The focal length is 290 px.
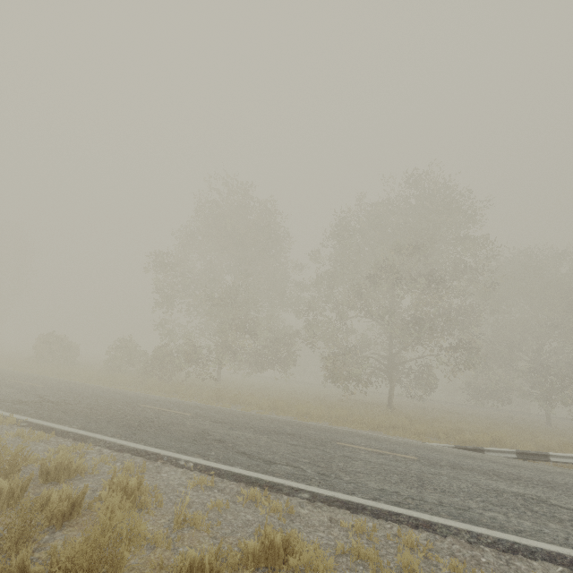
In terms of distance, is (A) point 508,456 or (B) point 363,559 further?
(A) point 508,456

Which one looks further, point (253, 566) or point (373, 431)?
point (373, 431)

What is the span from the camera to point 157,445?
6695mm

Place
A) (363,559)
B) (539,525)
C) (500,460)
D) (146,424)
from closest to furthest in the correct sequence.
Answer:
(363,559)
(539,525)
(146,424)
(500,460)

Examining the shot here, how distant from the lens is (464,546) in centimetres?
425

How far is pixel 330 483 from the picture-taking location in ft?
18.6

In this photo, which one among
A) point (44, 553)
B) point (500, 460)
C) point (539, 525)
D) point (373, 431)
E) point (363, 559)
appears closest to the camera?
point (44, 553)

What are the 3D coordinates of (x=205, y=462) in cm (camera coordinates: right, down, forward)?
(-171, 370, 603)

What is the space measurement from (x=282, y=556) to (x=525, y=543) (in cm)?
387

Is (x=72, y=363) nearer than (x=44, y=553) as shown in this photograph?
No

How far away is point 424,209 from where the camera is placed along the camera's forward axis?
22953 mm

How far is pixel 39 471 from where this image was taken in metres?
4.68

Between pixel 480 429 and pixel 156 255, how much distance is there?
2518 cm

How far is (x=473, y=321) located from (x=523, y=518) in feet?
71.2

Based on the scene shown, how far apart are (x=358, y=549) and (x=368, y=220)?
20.7 meters

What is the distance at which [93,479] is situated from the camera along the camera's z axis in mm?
4984

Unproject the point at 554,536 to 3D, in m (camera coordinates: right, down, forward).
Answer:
(4.30, 4.01, 4.59)

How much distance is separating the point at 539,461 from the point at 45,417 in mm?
17028

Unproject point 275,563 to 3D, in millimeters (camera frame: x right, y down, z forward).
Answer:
(-131, 3240, 3350)

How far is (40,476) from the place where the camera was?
15.3ft

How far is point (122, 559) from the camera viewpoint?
2.80m

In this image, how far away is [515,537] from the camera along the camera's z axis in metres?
4.45
